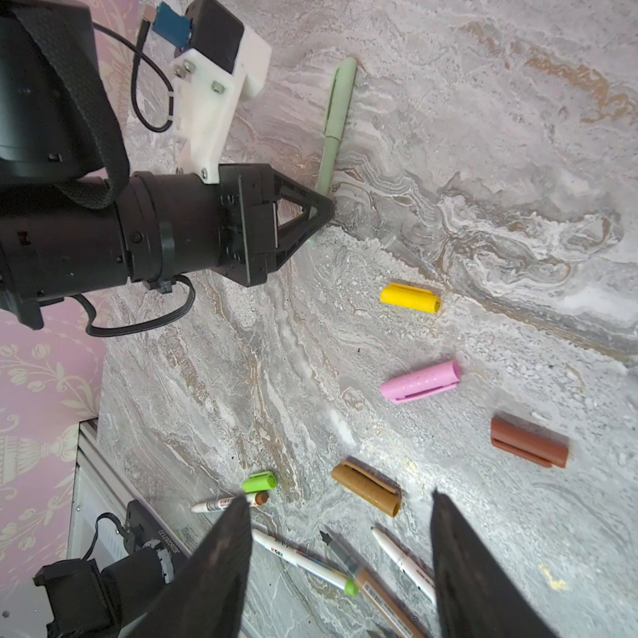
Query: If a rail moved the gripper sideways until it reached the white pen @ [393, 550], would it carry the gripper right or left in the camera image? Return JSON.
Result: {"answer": "right"}
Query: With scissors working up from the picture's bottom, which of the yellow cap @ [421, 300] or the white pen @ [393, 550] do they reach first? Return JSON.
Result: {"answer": "the white pen"}
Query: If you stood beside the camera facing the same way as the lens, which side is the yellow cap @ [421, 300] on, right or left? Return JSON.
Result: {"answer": "right"}
